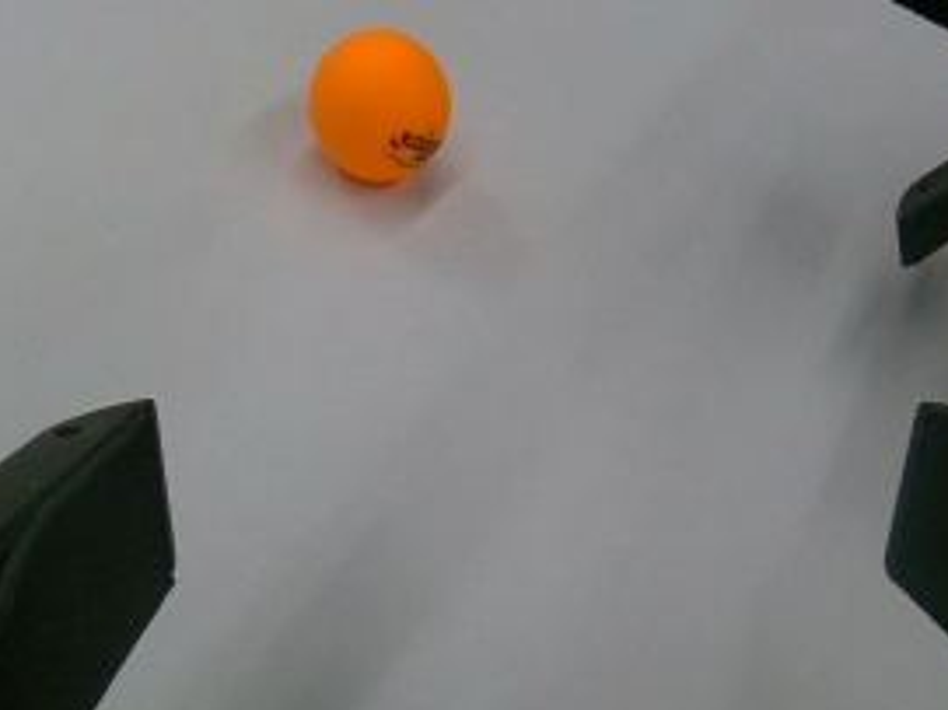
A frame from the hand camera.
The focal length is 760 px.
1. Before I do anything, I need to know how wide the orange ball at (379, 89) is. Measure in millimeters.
Approximately 38 millimeters
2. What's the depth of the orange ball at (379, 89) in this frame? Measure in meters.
Approximately 0.198 meters
